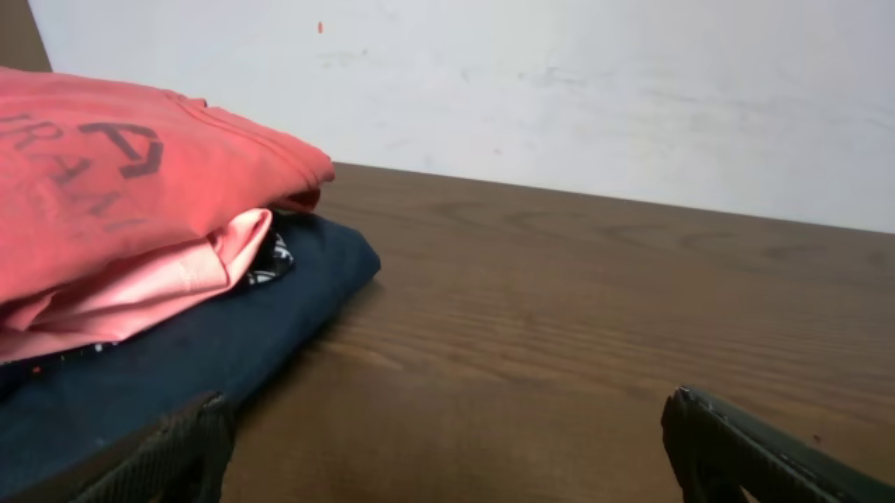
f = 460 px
I'm the arm. In my wrist camera, how far is the red cloth at (134, 168) above or below where I'm pointing? [cm] Round it.
up 1
How far does the hand have to reach forward to get level with the navy garment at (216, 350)? [cm] Round it. Digits only.
12
Along the tool's pointing axis, how far past the tip is the red cloth at (134, 168)? [cm] Round it. Digits only.
15
